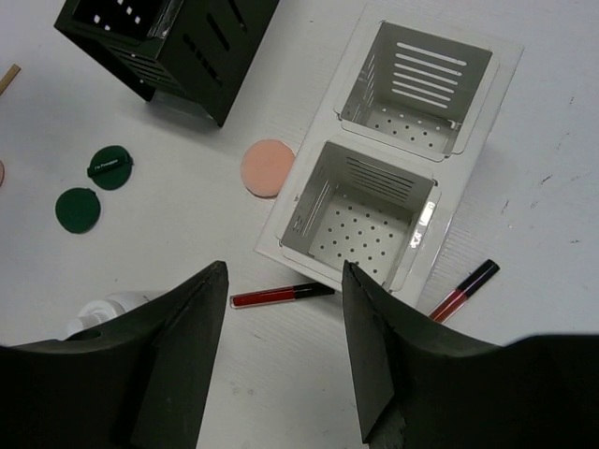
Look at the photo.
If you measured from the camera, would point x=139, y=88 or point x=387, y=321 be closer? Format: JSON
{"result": "point x=387, y=321"}
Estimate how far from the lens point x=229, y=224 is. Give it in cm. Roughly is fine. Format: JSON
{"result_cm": 38}
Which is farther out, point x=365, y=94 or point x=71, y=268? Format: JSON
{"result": "point x=71, y=268"}
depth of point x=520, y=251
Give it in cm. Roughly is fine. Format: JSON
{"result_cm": 33}
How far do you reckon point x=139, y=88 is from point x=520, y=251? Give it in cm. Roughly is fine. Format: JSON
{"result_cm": 43}
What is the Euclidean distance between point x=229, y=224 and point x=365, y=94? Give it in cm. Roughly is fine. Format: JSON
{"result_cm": 19}
